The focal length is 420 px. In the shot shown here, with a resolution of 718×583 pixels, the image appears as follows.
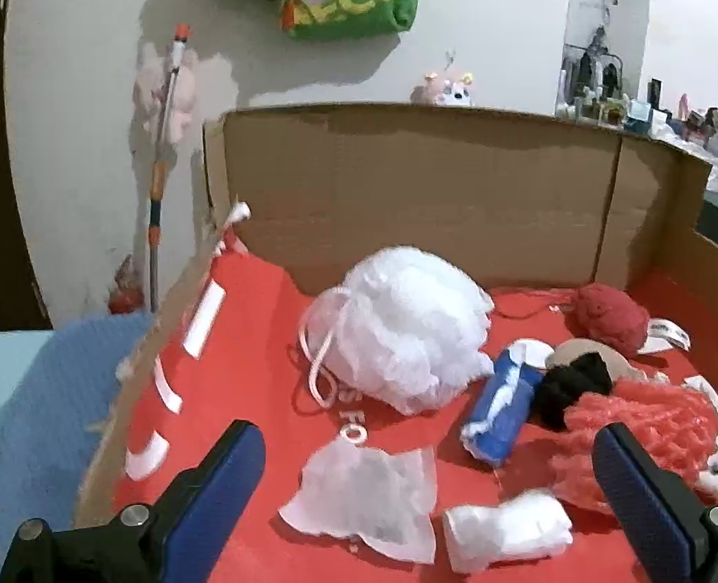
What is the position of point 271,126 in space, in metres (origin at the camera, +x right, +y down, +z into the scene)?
(-0.058, -0.104, 0.251)

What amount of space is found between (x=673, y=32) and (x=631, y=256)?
1.261 metres

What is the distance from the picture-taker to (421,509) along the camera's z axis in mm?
147

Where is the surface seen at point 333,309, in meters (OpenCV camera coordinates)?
(-0.013, 0.009, 0.212)

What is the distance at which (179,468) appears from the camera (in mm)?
146

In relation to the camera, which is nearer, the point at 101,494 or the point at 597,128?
the point at 101,494

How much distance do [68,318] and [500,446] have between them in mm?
1598

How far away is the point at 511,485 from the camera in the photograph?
16.3 centimetres

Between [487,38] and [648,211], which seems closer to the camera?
[648,211]

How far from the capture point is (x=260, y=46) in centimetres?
94.6

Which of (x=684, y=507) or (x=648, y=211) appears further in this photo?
(x=648, y=211)

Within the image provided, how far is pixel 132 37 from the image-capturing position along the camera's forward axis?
2.926ft

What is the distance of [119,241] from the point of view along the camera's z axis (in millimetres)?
1177

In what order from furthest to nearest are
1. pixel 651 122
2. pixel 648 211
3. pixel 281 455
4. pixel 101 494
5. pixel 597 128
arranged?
pixel 651 122, pixel 648 211, pixel 597 128, pixel 281 455, pixel 101 494

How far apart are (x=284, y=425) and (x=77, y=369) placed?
0.159 metres

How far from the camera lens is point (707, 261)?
0.241 meters

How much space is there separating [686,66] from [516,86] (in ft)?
2.174

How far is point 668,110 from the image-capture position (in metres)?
1.026

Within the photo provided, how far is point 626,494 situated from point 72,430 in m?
0.255

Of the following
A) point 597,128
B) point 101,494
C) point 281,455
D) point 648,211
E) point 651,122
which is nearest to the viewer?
point 101,494

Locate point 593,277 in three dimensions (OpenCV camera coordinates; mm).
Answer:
(190, -13, 309)

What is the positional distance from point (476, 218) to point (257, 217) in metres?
0.151

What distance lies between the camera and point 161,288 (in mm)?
1259
